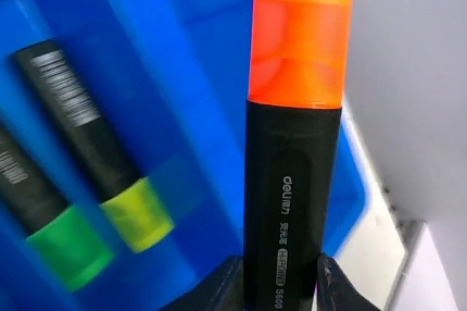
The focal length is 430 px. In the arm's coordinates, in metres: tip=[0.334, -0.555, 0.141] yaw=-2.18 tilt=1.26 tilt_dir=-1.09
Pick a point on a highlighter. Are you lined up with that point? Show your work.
Highlighter: at (302, 12)
Where the gripper would land, going straight down: (280, 265)
Offset right in the image ≈ -0.037 m (as if seen from straight overhead; perspective puts the point's pixel right of the landing spot)
Offset up in the image ≈ 0.063 m
Image right, in the arm's axes = (cos(yaw), sin(yaw)) = (cos(-2.18), sin(-2.18)) = (-0.572, -0.820)
Image up, in the arm's axes = (-sin(yaw), cos(yaw)) = (0.820, -0.572)
Move = offset right * image right + offset up * image up = -0.037 * (-0.572, -0.820) + 0.063 * (0.820, -0.572) = (0.073, -0.006) m
Target = tip + move = (0.334, -0.555) + (0.073, -0.006) = (0.407, -0.561) m
Length of the move = sqrt(0.073^2 + (-0.006)^2) = 0.073 m
Lined up (within 0.02 m)? 0.073 >= 0.02, so no
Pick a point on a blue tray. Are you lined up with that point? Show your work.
Blue tray: at (150, 25)
Where the gripper would land, going straight down: (280, 265)
Offset right in the image ≈ 0.018 m (as if seen from straight overhead; perspective puts the point's pixel left of the landing spot)
Offset up in the image ≈ 0.135 m
Image right, in the arm's axes = (cos(yaw), sin(yaw)) = (cos(-2.18), sin(-2.18)) = (-0.572, -0.820)
Image up, in the arm's axes = (-sin(yaw), cos(yaw)) = (0.820, -0.572)
Move = offset right * image right + offset up * image up = 0.018 * (-0.572, -0.820) + 0.135 * (0.820, -0.572) = (0.100, -0.092) m
Target = tip + move = (0.334, -0.555) + (0.100, -0.092) = (0.434, -0.647) m
Length of the move = sqrt(0.100^2 + (-0.092)^2) = 0.136 m
Lined up (within 0.02 m)? 0.136 >= 0.02, so no
